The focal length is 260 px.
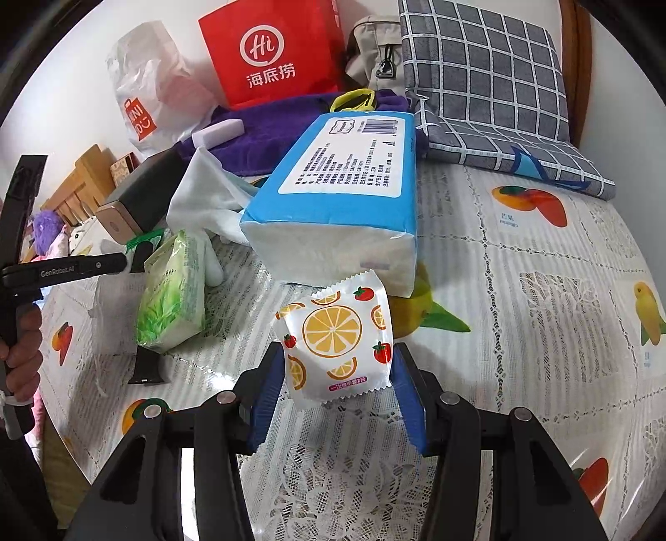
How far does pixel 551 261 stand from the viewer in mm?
142

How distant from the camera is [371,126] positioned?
0.166 metres

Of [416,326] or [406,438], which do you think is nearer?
[406,438]

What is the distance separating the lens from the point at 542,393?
96 mm

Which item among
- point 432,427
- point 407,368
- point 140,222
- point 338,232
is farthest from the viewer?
point 140,222

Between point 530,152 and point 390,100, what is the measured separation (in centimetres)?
18.1

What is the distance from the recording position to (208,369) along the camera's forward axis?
13.6cm

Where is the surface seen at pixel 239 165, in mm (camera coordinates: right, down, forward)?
(-114, -137, 258)

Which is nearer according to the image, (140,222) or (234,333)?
(234,333)

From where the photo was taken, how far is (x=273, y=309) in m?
0.155

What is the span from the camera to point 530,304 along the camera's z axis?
0.419ft

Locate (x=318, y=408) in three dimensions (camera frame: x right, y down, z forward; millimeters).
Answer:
(-10, 62, 116)

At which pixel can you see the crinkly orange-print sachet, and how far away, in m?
(337, 346), 0.117 m

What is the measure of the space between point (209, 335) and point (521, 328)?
193mm

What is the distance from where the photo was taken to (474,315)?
0.131 meters

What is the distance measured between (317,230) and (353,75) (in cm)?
39.2

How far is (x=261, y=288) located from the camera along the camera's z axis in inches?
6.55

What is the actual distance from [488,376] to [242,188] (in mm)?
210
